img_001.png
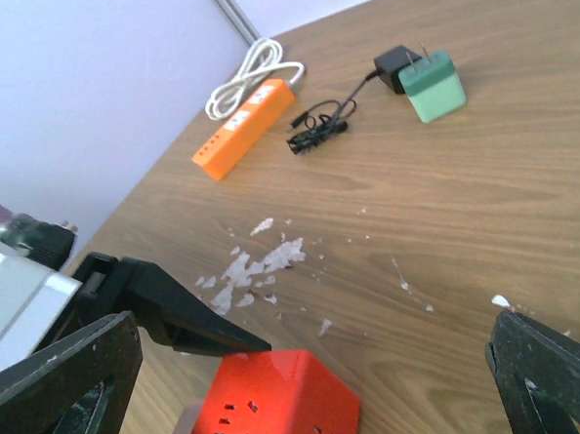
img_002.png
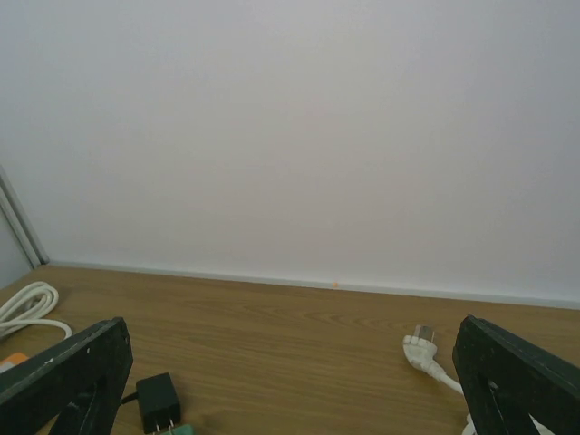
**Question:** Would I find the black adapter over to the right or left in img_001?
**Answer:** Right.

